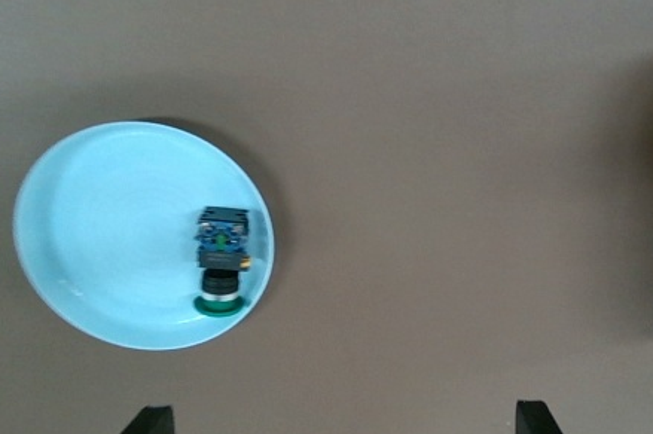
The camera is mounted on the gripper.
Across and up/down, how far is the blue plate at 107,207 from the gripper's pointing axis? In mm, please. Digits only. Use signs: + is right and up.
-200, 30
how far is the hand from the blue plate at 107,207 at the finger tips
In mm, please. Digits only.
338
